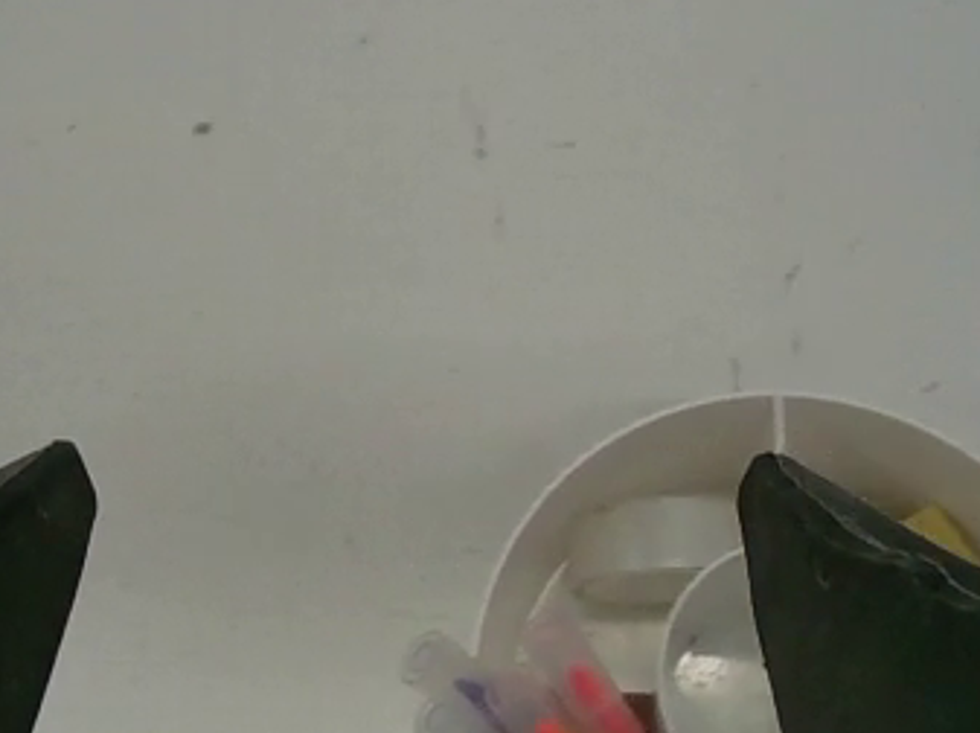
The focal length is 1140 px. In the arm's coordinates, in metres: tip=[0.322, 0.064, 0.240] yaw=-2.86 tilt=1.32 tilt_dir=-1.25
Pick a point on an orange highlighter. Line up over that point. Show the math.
Orange highlighter: at (527, 711)
Where the gripper would land: (520, 655)
Error right in the picture: about 0.002 m
Error up in the picture: about -0.013 m
Picture right, in the arm's axes = (cos(yaw), sin(yaw)) = (cos(-2.86), sin(-2.86)) = (-0.961, -0.278)
Picture up, in the arm's axes = (-sin(yaw), cos(yaw)) = (0.278, -0.961)
Move = error right * picture right + error up * picture up = 0.002 * (-0.961, -0.278) + (-0.013) * (0.278, -0.961) = (-0.006, 0.012) m
New position = tip + move = (0.322, 0.064) + (-0.006, 0.012) = (0.316, 0.076) m
Distance to move = sqrt((-0.006)^2 + 0.012^2) = 0.013 m
Lined up before moving (within 0.02 m)? 0.013 < 0.02, so yes
